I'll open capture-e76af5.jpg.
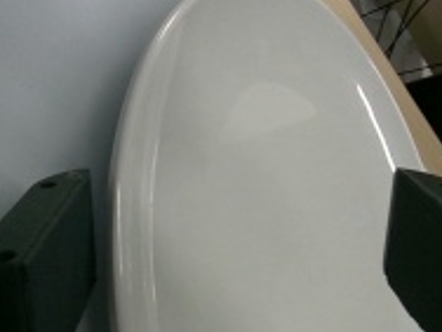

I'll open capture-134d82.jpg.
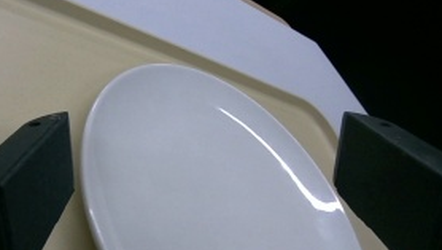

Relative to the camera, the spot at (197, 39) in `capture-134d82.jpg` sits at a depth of 350 millimeters.
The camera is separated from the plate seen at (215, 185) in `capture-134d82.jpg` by 226 millimeters.
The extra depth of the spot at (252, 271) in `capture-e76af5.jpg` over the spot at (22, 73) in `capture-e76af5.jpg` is 51 millimeters.
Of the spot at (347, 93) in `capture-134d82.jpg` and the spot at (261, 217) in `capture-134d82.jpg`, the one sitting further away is the spot at (347, 93) in `capture-134d82.jpg`.
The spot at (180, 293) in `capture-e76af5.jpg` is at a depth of 123 millimeters.
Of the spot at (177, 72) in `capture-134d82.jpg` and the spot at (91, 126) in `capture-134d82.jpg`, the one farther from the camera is the spot at (177, 72) in `capture-134d82.jpg`.
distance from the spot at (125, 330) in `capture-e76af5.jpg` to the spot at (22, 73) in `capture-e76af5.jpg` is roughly 59 millimeters
